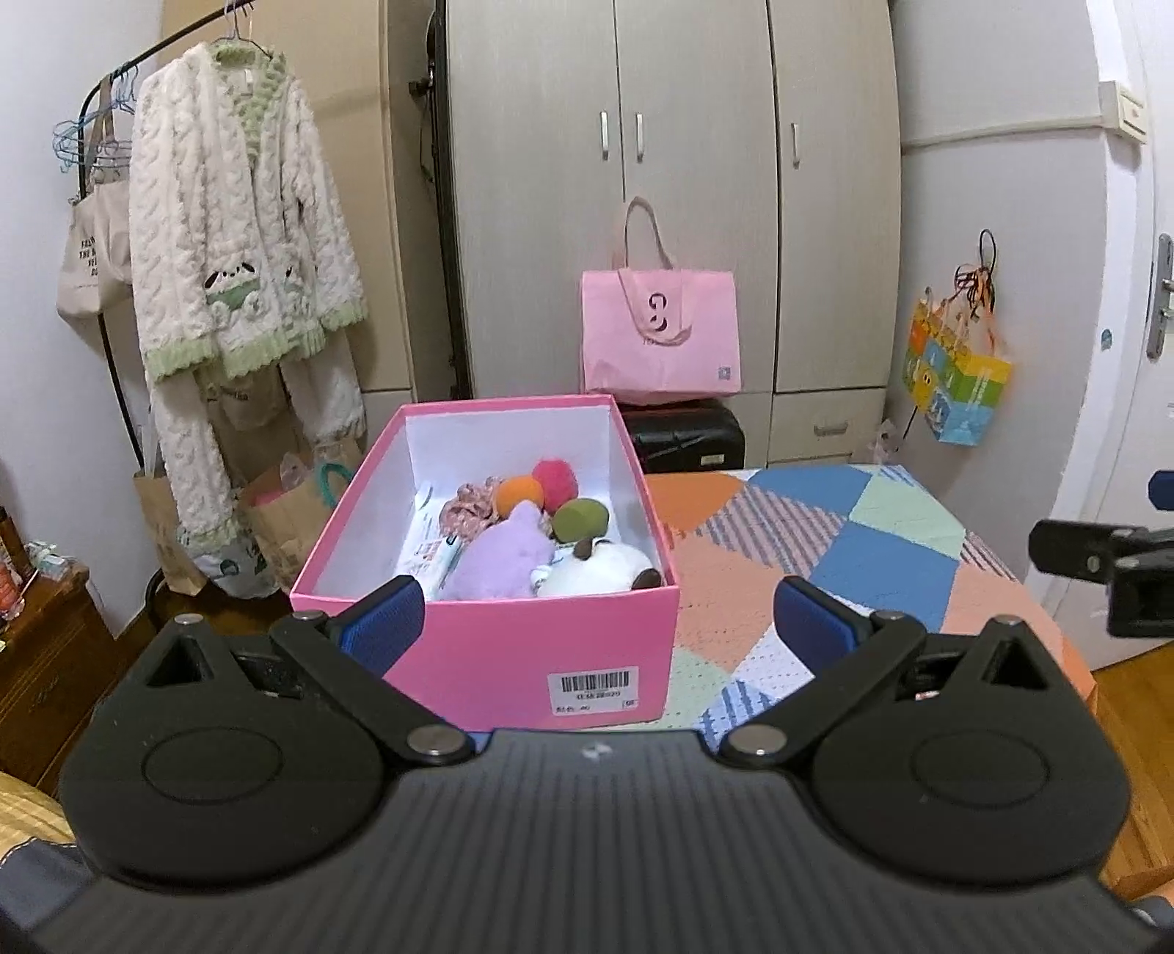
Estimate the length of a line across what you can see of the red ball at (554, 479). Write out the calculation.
Real size: about 4.4 cm
Endpoints: (547, 459), (564, 502)
Size in the image = sqrt((564 - 547)^2 + (502 - 459)^2) = 46 px
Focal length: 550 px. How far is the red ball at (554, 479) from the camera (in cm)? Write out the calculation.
Distance from the camera = focal length * real size / size in the image = 550 * 4.4 / 46 = 52.6 cm
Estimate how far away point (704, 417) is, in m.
1.075
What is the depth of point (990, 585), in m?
0.380
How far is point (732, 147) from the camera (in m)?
1.012
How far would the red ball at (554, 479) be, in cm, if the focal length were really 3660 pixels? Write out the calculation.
Distance from the camera = focal length * real size / size in the image = 3660 * 4.4 / 46 = 350.1 cm
